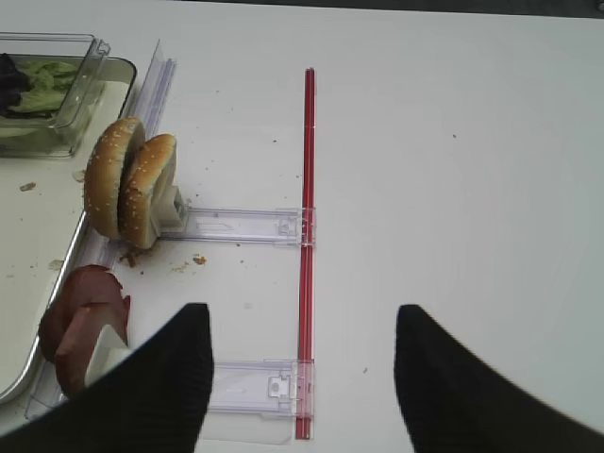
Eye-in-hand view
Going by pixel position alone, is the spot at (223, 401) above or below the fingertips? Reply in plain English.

In the photo, the spot at (223, 401) is below the fingertips.

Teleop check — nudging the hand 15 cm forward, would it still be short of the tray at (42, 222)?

yep

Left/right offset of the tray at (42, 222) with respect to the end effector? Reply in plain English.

Roughly 22.4 cm to the left for the tray at (42, 222).

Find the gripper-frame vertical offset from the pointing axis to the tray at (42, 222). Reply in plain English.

The gripper's vertical error to the tray at (42, 222), expressed in its own frame, is 8.1 cm down.

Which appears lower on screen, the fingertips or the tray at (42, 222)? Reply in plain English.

In the frame, the fingertips appear lower than the tray at (42, 222).

